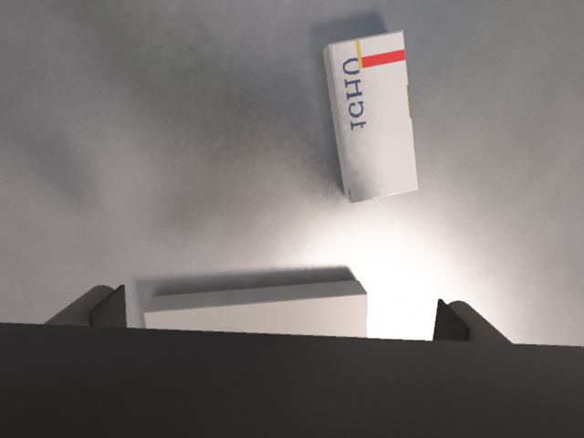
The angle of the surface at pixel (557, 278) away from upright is 90 deg.
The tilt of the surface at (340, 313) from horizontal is 0 deg.
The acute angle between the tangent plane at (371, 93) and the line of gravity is 90 deg.
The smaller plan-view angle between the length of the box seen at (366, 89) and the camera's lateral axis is 79 deg.
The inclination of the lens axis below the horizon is 74 deg.
